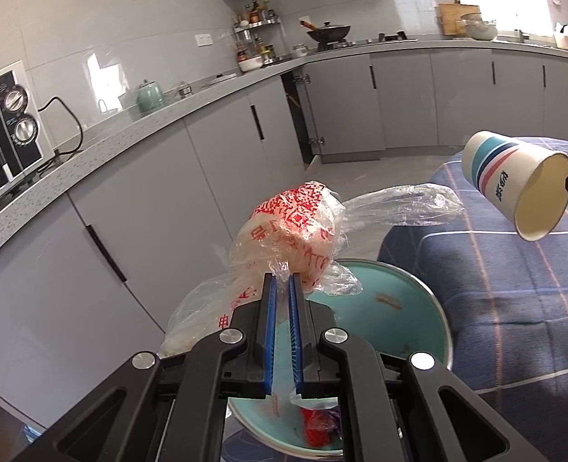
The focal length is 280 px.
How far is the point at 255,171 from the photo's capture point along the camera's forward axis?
3.568 feet

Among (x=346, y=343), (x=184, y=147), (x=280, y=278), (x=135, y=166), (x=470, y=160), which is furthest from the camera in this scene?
(x=184, y=147)

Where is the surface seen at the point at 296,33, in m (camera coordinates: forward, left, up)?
(1.927, -0.116, 1.641)

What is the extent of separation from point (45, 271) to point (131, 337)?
0.264 metres

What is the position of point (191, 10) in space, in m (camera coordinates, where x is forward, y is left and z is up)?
(1.358, 0.618, 1.454)

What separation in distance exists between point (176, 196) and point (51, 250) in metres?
0.368

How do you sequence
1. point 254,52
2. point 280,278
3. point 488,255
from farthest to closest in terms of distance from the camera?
point 254,52 > point 488,255 > point 280,278

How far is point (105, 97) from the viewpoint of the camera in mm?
976

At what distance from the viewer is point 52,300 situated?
1.239 feet

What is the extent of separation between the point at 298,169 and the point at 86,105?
1138mm

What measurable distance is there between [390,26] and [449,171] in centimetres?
205.2

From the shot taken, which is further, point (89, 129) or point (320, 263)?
point (89, 129)

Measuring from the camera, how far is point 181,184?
716 mm

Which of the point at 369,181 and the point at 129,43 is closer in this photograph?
the point at 129,43

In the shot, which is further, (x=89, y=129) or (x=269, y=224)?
(x=89, y=129)

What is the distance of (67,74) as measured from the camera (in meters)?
0.762

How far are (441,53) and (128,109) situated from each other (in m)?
1.798

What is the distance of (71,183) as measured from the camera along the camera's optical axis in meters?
0.401

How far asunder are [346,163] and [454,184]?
1.653m

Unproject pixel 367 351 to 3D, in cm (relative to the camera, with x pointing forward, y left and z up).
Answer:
(7.1, -2.3, -3.4)

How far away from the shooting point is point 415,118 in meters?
1.600

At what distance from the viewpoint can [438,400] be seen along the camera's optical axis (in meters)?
0.051

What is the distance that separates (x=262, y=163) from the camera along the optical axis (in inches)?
44.91
